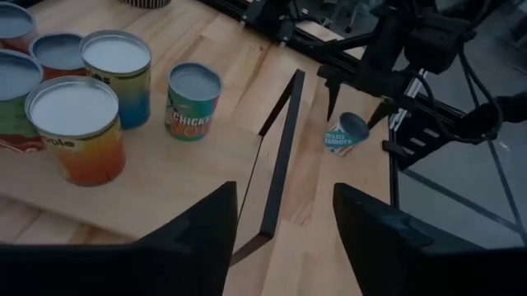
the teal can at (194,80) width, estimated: 5.6 centimeters.
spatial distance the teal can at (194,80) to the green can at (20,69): 16.2 centimeters.
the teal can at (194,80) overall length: 10.0 centimeters.
